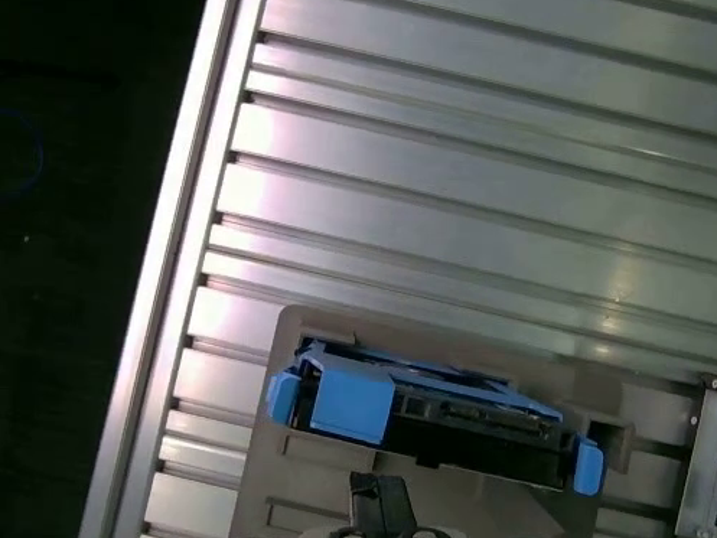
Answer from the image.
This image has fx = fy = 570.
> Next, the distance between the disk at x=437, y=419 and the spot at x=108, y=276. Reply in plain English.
I get 42.5 in.
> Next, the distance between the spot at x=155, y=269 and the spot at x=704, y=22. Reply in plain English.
I get 15.1 in.
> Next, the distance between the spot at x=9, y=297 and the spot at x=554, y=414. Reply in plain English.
I get 47.5 in.
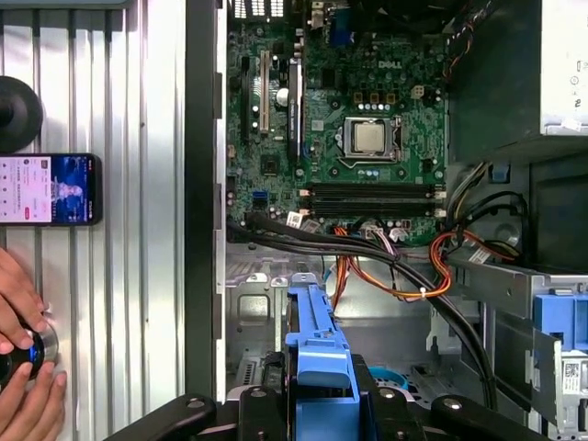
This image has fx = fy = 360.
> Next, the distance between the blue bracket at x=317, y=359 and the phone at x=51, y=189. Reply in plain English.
I get 15.4 in.
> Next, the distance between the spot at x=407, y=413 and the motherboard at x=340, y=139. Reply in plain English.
I get 13.2 in.
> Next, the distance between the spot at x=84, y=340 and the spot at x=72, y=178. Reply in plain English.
I get 7.2 in.
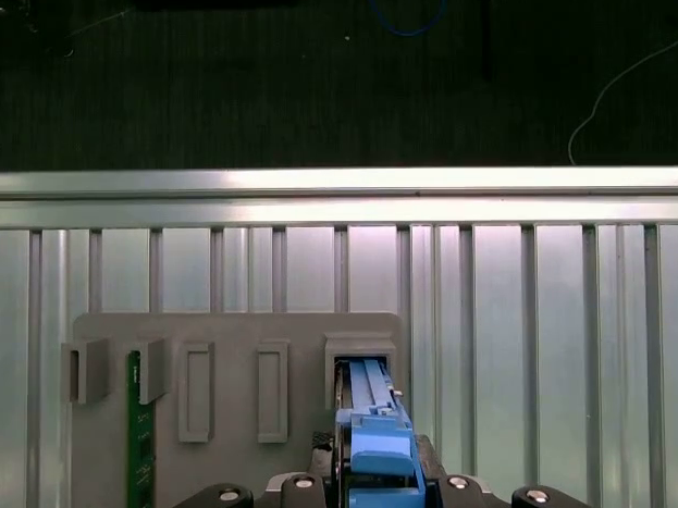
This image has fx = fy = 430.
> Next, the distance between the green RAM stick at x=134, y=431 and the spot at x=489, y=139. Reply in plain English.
I get 41.9 in.
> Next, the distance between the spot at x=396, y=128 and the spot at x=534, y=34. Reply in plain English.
I get 17.2 in.
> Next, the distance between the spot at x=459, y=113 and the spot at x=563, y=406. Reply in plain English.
I get 37.8 in.
